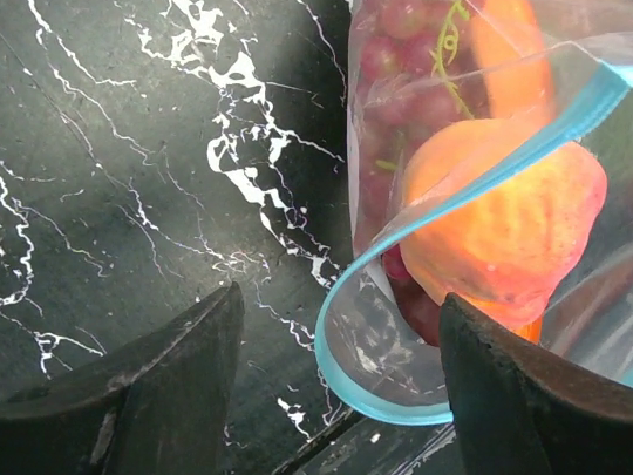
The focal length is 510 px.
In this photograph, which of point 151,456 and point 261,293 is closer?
point 151,456

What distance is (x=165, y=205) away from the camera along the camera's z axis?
1.024ft

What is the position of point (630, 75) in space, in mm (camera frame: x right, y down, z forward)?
(61, -31, 94)

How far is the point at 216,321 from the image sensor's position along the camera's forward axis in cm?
12.0

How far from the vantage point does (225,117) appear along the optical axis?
1.037 ft

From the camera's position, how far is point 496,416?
0.282 feet

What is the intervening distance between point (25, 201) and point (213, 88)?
0.405 feet

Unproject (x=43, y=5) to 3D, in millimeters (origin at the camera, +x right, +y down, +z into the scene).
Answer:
(-145, -124, 276)

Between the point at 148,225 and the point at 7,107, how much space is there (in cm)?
9.5

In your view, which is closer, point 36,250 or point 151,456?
point 151,456

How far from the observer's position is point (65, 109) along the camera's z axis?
28.6 cm

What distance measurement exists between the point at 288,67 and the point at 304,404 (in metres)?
0.232

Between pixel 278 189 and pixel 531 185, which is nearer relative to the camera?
pixel 531 185

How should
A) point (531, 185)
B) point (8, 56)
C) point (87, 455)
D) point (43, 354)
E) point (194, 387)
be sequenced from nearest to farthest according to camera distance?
1. point (87, 455)
2. point (194, 387)
3. point (531, 185)
4. point (8, 56)
5. point (43, 354)

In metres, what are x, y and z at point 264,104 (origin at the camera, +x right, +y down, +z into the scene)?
(-0.032, -0.084, 0.323)

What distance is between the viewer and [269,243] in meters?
0.338

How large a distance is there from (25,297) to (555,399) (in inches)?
11.83

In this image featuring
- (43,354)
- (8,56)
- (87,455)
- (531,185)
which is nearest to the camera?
(87,455)

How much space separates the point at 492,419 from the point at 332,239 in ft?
0.879

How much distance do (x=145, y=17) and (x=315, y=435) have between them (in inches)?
11.79

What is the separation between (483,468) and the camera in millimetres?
94

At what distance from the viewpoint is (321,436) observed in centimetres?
37.6

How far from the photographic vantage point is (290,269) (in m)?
0.346
